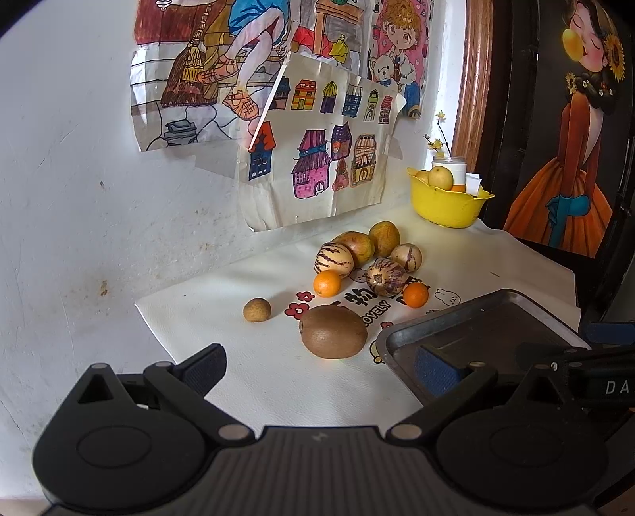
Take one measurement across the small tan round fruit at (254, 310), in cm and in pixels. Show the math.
Real size ≈ 3.0 cm
Opposite edges: (243, 310), (271, 310)
Apparent size = 271 − 243 = 28 px
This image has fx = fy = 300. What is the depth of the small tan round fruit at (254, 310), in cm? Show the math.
Depth = focal length × real size / apparent size = 300 × 3.0 / 28 = 32.1 cm
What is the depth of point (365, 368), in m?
0.278
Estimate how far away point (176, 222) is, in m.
0.327
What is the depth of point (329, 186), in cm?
48.9
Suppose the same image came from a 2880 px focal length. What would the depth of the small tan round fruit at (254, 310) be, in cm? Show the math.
Depth = focal length × real size / apparent size = 2880 × 3.0 / 28 = 308.6 cm
